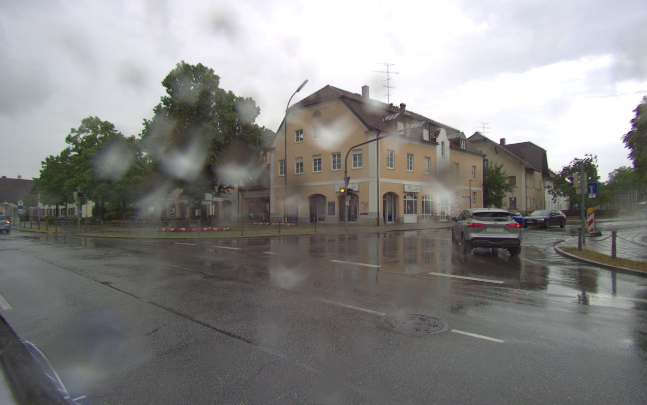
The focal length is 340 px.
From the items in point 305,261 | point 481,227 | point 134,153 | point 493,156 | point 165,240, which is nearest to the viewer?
point 481,227

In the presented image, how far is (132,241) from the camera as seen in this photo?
20564mm

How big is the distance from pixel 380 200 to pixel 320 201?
524 inches

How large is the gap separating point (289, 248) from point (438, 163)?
18.2 meters

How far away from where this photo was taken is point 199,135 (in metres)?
26.7

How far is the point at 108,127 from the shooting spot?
4891cm

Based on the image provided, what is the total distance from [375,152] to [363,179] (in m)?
2.43

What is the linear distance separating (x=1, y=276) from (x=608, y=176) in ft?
83.1

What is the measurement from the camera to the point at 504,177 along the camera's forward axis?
4316 cm

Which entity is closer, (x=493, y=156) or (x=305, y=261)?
(x=305, y=261)

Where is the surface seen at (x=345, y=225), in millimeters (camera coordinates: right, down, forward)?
(2376, 2094, 29623)

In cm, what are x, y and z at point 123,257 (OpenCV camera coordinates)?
(-610, 172, 1053)

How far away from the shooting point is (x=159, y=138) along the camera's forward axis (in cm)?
2613

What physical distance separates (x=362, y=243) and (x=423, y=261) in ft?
25.0

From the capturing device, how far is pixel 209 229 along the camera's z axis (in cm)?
2785

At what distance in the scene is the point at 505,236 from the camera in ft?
35.2

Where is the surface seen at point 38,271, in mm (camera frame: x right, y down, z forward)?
(-6849, 1659, 8226)

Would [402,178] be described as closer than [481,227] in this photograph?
No

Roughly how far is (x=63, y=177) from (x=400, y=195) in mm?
48677

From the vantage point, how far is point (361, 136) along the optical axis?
96.1ft

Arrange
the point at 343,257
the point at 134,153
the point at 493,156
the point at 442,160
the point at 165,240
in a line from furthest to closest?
the point at 493,156 > the point at 134,153 > the point at 442,160 > the point at 343,257 > the point at 165,240

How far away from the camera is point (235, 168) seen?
28.1m
